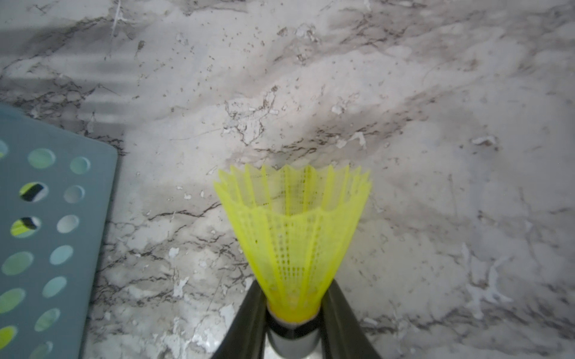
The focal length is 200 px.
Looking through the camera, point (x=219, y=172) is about 12 cm away.
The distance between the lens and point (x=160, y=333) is 11 cm.
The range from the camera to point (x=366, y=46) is 12 cm.
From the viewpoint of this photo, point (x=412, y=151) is 11 cm away.
